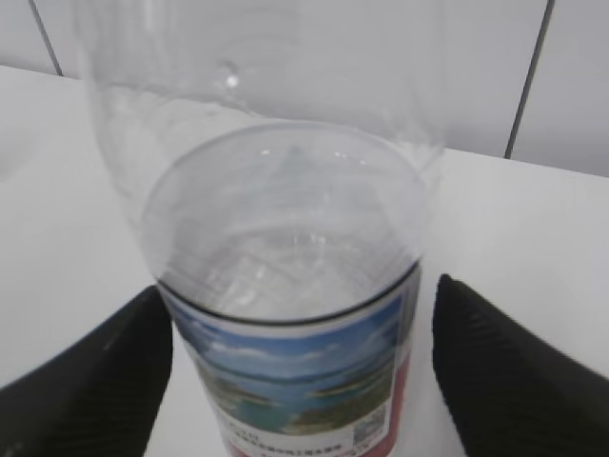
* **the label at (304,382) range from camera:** 0.10 m.
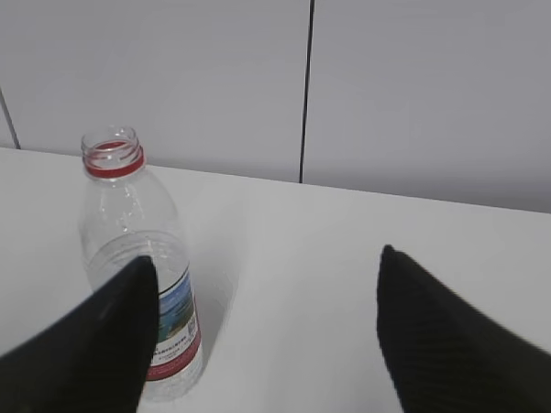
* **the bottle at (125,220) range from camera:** 0.25 m.
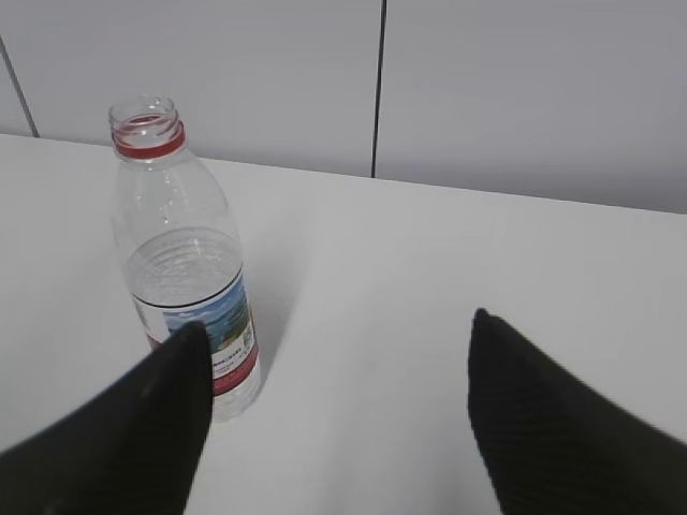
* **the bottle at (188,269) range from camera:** 0.27 m.
